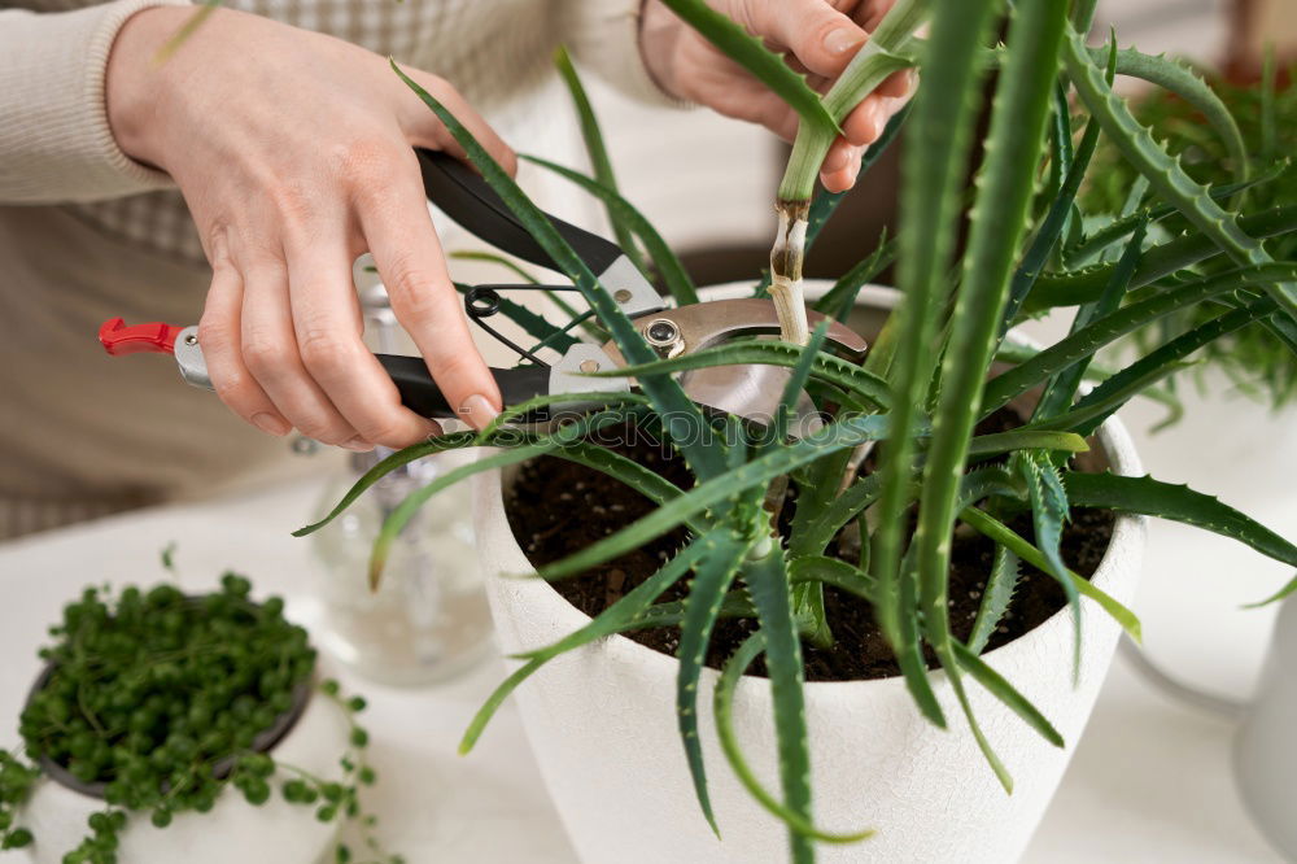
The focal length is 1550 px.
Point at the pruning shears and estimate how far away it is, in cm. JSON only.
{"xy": [581, 357], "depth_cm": 41.4}
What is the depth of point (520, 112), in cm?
70.2
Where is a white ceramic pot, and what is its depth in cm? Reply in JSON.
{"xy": [213, 825], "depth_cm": 45.6}
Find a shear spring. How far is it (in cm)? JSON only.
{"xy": [492, 306], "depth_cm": 44.0}
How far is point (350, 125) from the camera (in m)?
0.42
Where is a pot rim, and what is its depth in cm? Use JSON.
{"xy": [1104, 575], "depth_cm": 38.1}
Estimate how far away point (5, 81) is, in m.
0.49
